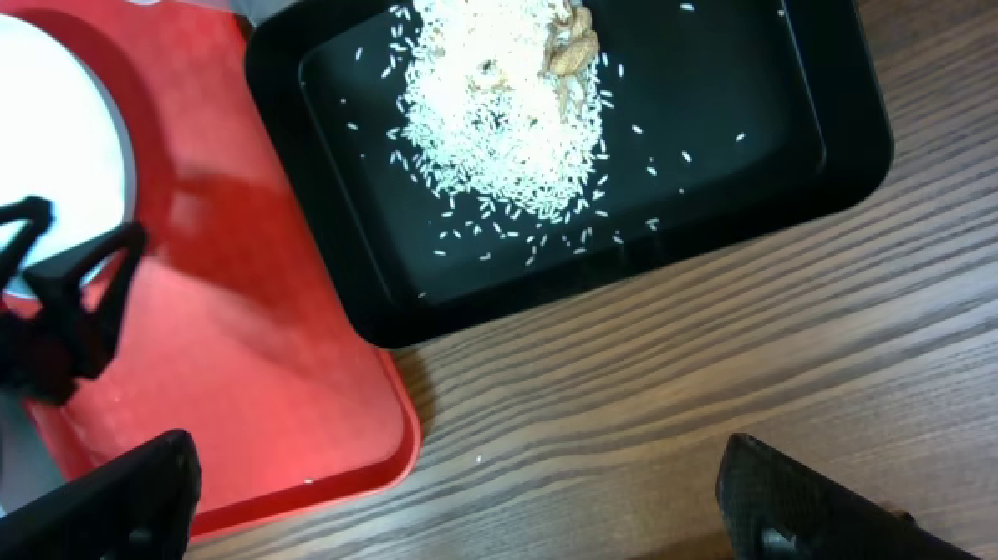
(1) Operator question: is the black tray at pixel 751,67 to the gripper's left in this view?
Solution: Nope
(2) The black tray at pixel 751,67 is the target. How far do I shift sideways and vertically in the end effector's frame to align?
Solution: 5.6 in right, 1.9 in up.
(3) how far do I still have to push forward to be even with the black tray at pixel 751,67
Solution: 8.2 in forward.
